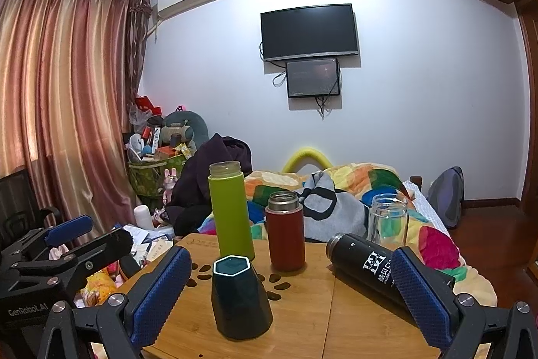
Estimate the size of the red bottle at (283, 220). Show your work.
Physical size ~ 13.6 cm
Edges: (282, 191), (286, 271)
Size in pixels = sqrt((286 - 282)**2 + (271 - 191)**2) = 80 px
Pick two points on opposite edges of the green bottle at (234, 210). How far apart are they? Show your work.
Physical size ~ 6.1 cm
Edges: (213, 214), (247, 209)
Size in pixels = sqrt((247 - 213)**2 + (214 - 209)**2) = 34 px
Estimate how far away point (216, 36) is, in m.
1.765
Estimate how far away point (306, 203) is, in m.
0.708
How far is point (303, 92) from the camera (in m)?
1.736
